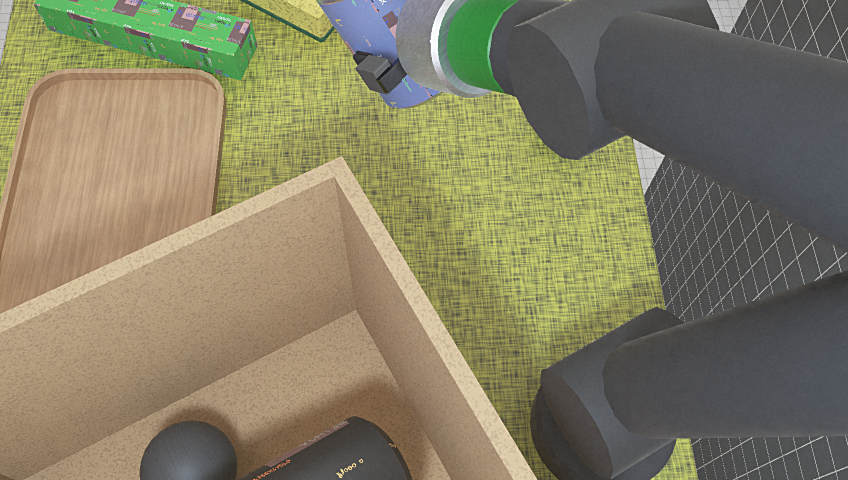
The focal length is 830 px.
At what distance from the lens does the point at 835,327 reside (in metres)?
0.28

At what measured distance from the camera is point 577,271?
0.70 m

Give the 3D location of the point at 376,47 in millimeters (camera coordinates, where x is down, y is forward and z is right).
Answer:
(-142, 612, -35)

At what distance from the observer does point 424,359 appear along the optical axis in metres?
0.48

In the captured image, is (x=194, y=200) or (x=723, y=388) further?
(x=194, y=200)

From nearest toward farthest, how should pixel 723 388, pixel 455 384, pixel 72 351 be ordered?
pixel 723 388
pixel 455 384
pixel 72 351

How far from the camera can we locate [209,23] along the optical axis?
29.78 inches

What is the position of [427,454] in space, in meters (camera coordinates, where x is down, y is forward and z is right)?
(0.162, 0.627, 0.003)

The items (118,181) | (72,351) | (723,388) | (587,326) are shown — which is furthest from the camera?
(118,181)

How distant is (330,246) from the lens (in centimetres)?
55.4

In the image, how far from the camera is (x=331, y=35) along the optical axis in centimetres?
80.1

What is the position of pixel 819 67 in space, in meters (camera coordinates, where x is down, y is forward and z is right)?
(-0.062, 0.297, 0.142)

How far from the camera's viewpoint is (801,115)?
0.28 meters

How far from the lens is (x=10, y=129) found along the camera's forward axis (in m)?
0.75

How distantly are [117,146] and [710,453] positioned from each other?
1033 millimetres

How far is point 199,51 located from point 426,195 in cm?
24.6

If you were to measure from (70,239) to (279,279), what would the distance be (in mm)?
248

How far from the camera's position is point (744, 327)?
352 millimetres

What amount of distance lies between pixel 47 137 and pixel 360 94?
283mm

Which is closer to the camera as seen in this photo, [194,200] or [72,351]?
[72,351]

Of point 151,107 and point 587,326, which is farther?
point 151,107

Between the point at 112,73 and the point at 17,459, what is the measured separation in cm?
35.7

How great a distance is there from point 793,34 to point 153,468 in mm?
870
